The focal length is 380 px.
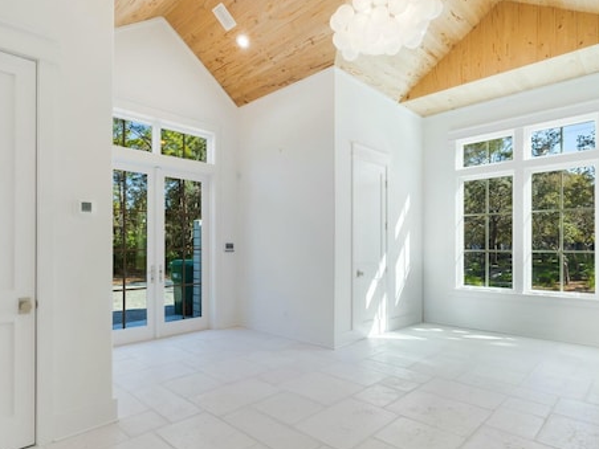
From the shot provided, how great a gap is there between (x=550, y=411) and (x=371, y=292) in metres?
2.37

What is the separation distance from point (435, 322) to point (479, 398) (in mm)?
2913

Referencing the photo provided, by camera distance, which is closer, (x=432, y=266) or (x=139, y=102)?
(x=139, y=102)

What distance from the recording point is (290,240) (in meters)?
4.94

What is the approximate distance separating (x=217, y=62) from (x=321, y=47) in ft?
5.14

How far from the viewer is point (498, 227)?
566cm

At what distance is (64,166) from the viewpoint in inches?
90.3

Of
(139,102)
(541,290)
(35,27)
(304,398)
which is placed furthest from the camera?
(541,290)

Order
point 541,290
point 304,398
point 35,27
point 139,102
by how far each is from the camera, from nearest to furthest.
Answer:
point 35,27 < point 304,398 < point 139,102 < point 541,290

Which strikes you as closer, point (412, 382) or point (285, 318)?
point (412, 382)

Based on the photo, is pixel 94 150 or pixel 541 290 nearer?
pixel 94 150

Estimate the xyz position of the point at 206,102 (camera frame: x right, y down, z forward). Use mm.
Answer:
(-1351, -1729, 5305)

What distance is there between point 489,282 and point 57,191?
5.55 m

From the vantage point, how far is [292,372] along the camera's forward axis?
142 inches

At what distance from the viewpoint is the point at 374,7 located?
2.89m

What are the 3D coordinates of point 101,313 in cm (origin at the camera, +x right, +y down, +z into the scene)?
(-135, 60, 243)

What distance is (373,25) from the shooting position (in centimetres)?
291

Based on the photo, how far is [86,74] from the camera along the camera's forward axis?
7.89 feet

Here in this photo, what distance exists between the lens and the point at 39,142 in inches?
85.9

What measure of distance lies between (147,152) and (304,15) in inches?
95.3

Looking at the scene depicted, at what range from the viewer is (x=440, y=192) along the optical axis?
6.10m

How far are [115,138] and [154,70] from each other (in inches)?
41.0

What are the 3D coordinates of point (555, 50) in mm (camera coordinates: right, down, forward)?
(2729, -1872, 4493)
